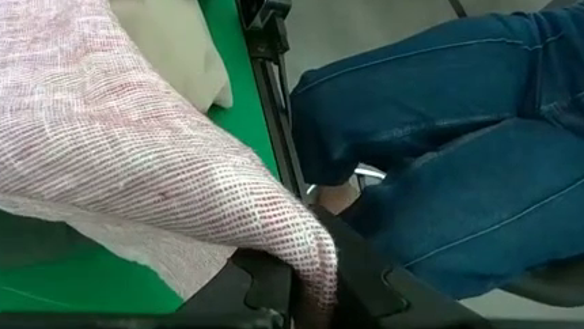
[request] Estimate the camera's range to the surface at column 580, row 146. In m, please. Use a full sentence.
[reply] The distance between the lens and the surface at column 580, row 146 is 0.651 metres.
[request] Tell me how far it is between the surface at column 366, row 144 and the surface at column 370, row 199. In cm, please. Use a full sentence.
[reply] The actual distance between the surface at column 366, row 144 and the surface at column 370, row 199 is close to 10.4 centimetres.
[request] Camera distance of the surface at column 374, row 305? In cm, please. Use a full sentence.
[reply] In camera coordinates, the surface at column 374, row 305 has a depth of 6.2 centimetres.
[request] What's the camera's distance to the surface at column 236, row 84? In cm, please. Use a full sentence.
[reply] The distance from the camera to the surface at column 236, row 84 is 37.8 centimetres.
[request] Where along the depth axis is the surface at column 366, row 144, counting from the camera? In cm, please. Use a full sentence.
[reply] In this image, the depth of the surface at column 366, row 144 is roughly 67.5 centimetres.
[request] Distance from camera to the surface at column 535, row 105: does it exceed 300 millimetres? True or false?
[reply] True.
